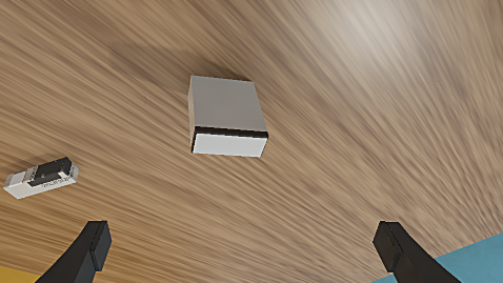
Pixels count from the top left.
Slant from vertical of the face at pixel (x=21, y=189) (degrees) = 89
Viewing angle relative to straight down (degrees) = 46
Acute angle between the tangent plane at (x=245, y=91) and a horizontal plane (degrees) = 90
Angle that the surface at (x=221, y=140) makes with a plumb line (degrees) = 89
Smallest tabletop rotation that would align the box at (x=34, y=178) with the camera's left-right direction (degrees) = 13
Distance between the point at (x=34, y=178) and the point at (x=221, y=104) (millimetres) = 151
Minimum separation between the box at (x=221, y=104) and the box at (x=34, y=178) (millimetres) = 104
